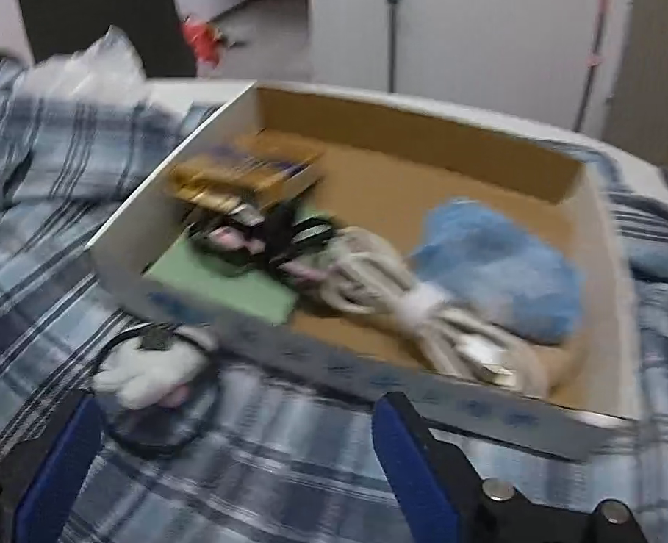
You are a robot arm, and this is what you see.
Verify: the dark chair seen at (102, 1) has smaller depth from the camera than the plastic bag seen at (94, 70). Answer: No
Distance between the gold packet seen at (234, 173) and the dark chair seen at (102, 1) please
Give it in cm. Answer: 88.7 centimeters
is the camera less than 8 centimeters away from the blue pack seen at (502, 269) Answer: No
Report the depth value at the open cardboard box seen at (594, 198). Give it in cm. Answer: 23.9 centimeters
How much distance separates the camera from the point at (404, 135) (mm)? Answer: 293 millimeters
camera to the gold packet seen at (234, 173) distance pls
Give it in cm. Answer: 21.8 centimeters
